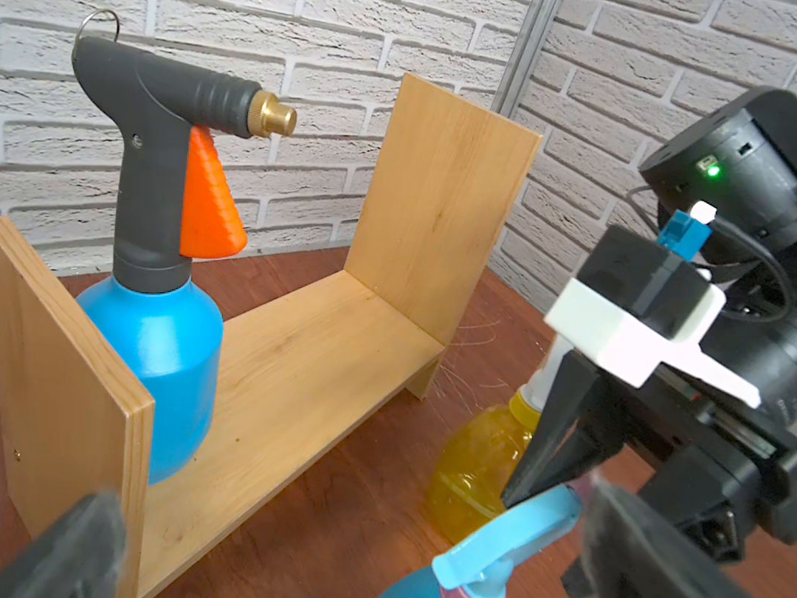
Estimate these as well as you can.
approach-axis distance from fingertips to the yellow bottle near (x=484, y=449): 222 millimetres
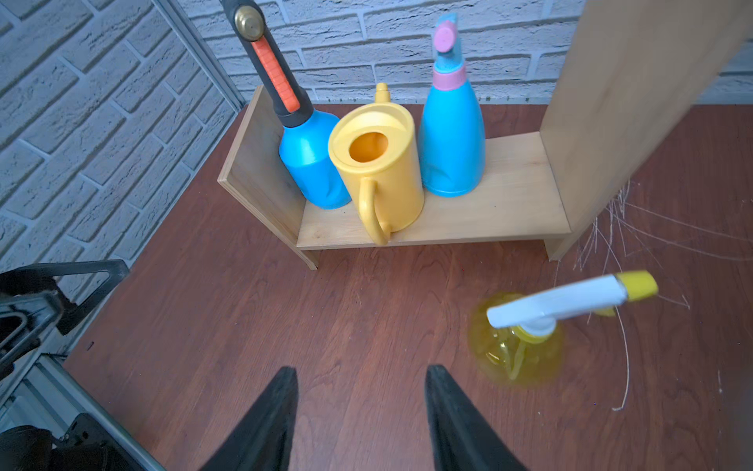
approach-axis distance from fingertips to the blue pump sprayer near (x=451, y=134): 234 millimetres
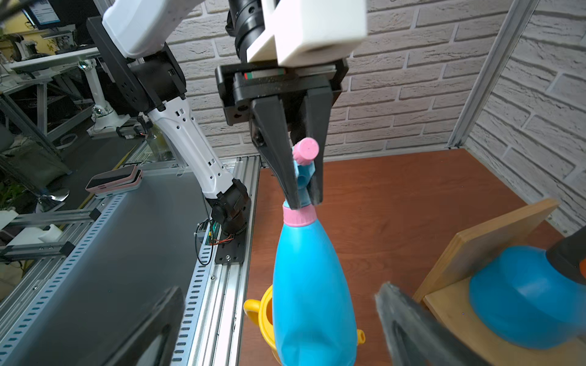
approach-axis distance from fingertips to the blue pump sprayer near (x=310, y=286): 53 millimetres
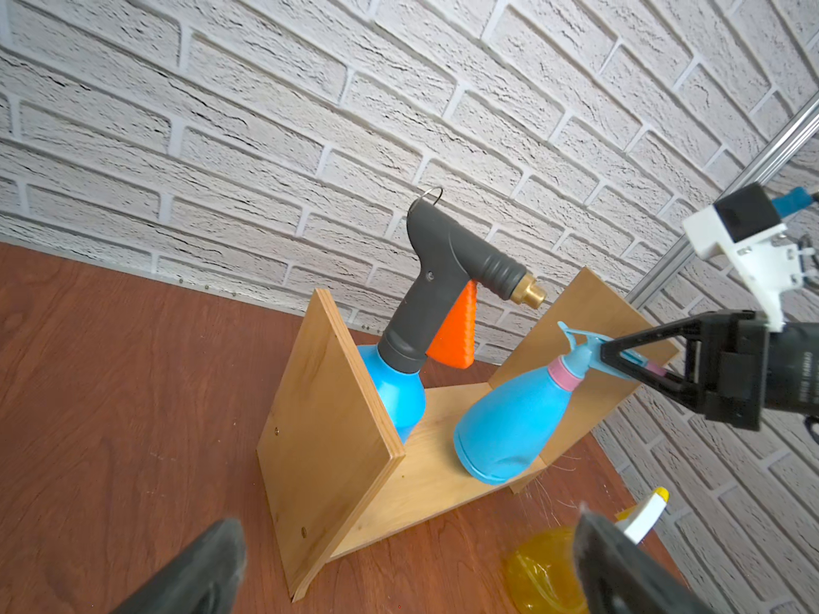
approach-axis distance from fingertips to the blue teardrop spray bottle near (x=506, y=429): 220 millimetres
